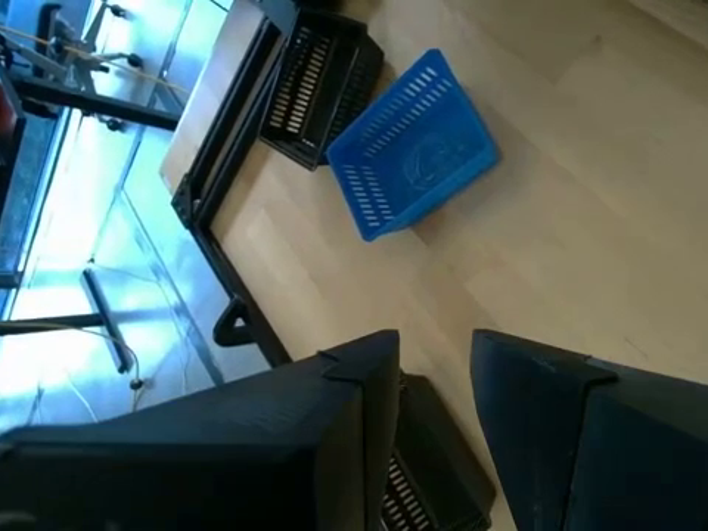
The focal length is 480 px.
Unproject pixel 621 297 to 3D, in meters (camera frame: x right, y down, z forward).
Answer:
(0.211, 0.025, 0.358)

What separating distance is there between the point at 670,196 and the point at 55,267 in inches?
173.23

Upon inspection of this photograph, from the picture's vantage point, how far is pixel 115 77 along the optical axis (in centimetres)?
319.6

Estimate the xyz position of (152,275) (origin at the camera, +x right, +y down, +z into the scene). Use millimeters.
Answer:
(-1178, 58, 2920)

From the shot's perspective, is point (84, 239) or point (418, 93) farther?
point (84, 239)

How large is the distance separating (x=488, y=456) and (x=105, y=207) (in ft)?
11.58

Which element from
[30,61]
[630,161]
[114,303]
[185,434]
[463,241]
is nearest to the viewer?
[185,434]

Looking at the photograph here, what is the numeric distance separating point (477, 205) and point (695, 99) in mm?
191

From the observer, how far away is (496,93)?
17.44 inches

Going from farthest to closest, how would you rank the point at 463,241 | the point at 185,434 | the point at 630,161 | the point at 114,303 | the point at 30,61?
the point at 114,303
the point at 30,61
the point at 463,241
the point at 630,161
the point at 185,434

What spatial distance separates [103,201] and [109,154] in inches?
12.76

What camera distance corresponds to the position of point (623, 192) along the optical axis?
14.18 inches

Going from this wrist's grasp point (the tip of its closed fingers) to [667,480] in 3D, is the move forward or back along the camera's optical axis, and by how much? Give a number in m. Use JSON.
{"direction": "back", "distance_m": 0.065}

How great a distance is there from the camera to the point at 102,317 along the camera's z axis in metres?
3.42

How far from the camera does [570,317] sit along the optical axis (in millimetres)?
386

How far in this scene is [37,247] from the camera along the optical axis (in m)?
3.98

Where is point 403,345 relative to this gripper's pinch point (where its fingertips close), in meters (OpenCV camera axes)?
(0.034, 0.065, 0.399)

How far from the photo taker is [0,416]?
421.1 cm

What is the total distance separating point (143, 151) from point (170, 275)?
2.759 ft

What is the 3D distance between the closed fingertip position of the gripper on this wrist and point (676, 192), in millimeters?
325

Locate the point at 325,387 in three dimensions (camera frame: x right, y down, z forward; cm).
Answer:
(-0.4, 1.6, 6.2)

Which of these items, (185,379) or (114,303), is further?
(114,303)

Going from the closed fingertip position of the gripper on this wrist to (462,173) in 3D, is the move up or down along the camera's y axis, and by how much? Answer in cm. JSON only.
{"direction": "up", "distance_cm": 10.2}

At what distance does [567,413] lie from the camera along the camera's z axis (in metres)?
0.07

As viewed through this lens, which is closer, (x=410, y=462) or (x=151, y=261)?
(x=410, y=462)

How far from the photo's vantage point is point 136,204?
3.08m

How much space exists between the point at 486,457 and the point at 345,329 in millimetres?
214
